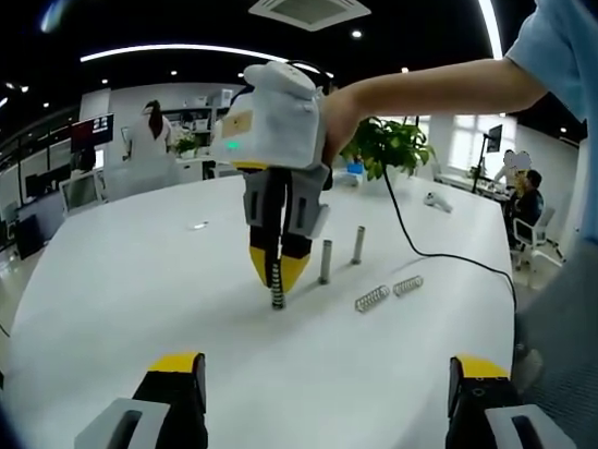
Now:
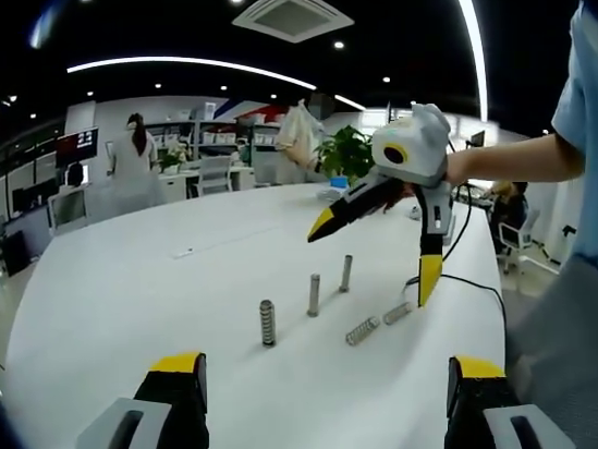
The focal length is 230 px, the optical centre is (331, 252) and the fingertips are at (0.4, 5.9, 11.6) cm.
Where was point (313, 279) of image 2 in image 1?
[325, 244]
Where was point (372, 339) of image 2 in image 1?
[381, 308]
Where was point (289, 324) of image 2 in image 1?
[300, 289]
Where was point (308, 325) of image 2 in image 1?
[319, 291]
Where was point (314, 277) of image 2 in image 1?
[326, 242]
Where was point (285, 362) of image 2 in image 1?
[294, 325]
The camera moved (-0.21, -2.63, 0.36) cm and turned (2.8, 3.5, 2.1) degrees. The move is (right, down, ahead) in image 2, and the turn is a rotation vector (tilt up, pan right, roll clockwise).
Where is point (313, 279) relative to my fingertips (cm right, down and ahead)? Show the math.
In image 1: (325, 244)
Lens distortion: small
Corrected for the turn = (325, 244) rotated by (-2.8, -3.5, -2.1) degrees = (311, 256)
Shift in y = 256 - 279 = -23 px
Pixels from centre = 256 - 252 = 4 px
Depth = (focal length × move down - pixels from centre × move ahead) / shift = (230 × (-2.63) - 4 × 0.36) / (-23) = (-604.9 - 1.44) / (-23) = -606.34 / (-23) = 26.4 cm
Right of the camera = (x - centre x) × depth / focal length = (313 - 331) × 26.4 / 230 = -2.1 cm
Down from the camera = (y - centre y) × depth / focal length = (279 - 252) × 26.4 / 230 = 3.1 cm
Offset = (right, down, depth) - fingertips = (-2.1, 3.1, 26.4) - (0.4, 5.9, 11.6) = (-2.5, -2.8, 14.8) cm
Would closing now pinch that exact spot? no
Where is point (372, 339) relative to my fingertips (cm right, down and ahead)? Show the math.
In image 1: (381, 308)
Lens distortion: too large to triangulate
Depth ≈ 26.0 cm
Right of the camera ≈ 4.8 cm
Down from the camera ≈ 10.4 cm
Offset = (right, down, depth) - fingertips = (4.8, 10.4, 26.0) - (0.4, 5.9, 11.6) = (4.4, 4.5, 14.4) cm
Would closing now pinch that exact spot? no
